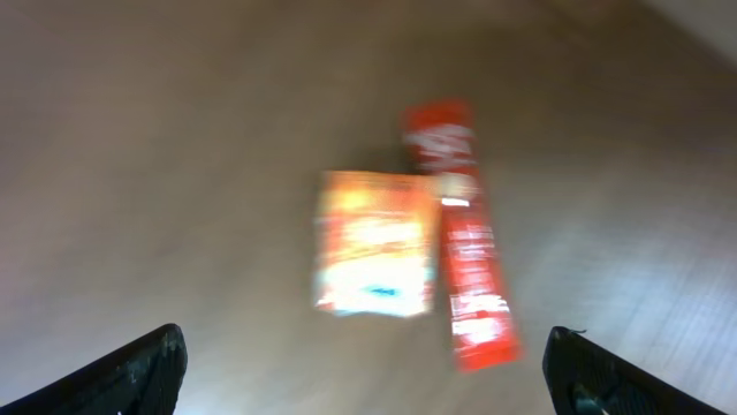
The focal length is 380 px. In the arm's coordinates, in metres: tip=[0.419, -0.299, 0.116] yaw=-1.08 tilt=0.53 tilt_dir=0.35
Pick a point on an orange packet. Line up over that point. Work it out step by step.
Orange packet: pixel (374, 241)
Spot straight below the gripper: (350, 292)
Error right in the picture ≈ 0.012 m
Error up in the picture ≈ 0.027 m
Picture right, in the arm's axes = (cos(yaw), sin(yaw)) = (cos(-1.08), sin(-1.08)) = (0.471, -0.882)
Picture up, in the arm's axes = (-sin(yaw), cos(yaw)) = (0.882, 0.471)
Move = error right · picture right + error up · picture up = 0.012 · (0.471, -0.882) + 0.027 · (0.882, 0.471) = (0.029, 0.002) m
Target = tip + move = (0.419, -0.299) + (0.029, 0.002) = (0.448, -0.297) m
Length of the move = √(0.029² + 0.002²) = 0.029 m
Lined up to begin with (within 0.02 m)? 0.029 ≥ 0.02, so no
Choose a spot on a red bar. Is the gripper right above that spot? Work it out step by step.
Red bar: pixel (462, 249)
Spot straight below the gripper: (350, 292)
Error right in the picture ≈ 0.065 m
Error up in the picture ≈ 0.022 m
Picture right, in the arm's axes = (cos(yaw), sin(yaw)) = (cos(-1.08), sin(-1.08)) = (0.471, -0.882)
Picture up, in the arm's axes = (-sin(yaw), cos(yaw)) = (0.882, 0.471)
Move = error right · picture right + error up · picture up = 0.065 · (0.471, -0.882) + 0.022 · (0.882, 0.471) = (0.050, -0.047) m
Target = tip + move = (0.419, -0.299) + (0.050, -0.047) = (0.469, -0.346) m
Length of the move = √(0.050² + (-0.047)²) = 0.069 m
Lined up (within 0.02 m)? 0.069 ≥ 0.02, so no
